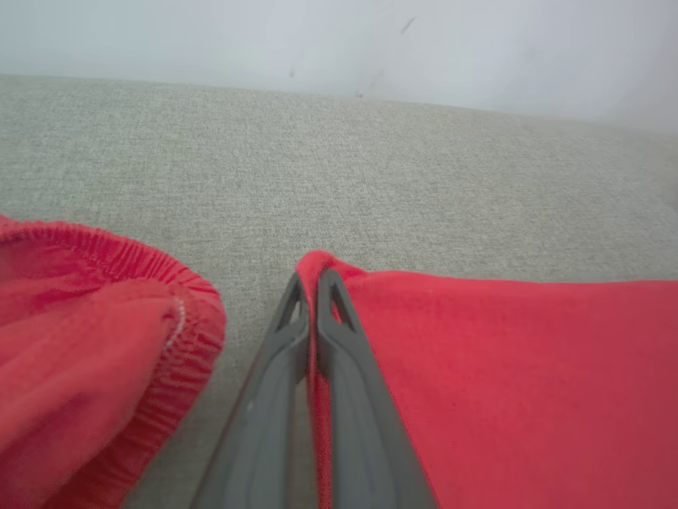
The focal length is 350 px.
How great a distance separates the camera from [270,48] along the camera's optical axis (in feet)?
1.127

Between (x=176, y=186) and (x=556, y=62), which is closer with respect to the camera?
(x=176, y=186)

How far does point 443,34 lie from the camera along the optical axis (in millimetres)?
378

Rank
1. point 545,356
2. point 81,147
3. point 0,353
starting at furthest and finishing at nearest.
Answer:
1. point 81,147
2. point 545,356
3. point 0,353

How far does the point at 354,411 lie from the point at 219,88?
0.698ft

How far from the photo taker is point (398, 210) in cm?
16.4

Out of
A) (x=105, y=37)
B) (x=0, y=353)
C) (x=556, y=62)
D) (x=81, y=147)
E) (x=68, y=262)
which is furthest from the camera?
(x=556, y=62)

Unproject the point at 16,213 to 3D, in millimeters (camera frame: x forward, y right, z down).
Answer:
(119, -124, -15)

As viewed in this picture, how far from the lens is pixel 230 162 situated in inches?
6.33

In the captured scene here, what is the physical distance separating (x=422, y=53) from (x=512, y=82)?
0.464ft

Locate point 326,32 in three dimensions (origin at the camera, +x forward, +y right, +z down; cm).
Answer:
(34.6, -1.3, -22.8)

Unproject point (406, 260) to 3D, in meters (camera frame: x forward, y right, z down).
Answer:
(0.147, 0.027, 0.002)

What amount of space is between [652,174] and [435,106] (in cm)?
16.8

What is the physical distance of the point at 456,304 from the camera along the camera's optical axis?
0.417 feet

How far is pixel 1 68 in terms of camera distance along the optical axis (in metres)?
0.287

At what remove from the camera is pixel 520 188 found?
0.658ft

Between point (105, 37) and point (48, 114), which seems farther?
point (105, 37)

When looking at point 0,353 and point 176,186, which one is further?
point 176,186

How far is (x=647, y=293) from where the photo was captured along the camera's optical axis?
15.4 cm

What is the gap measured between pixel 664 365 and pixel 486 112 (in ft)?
0.654

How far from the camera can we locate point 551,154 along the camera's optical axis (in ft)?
0.796

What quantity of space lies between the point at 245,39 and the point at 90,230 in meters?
0.311

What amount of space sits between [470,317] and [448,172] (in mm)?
96
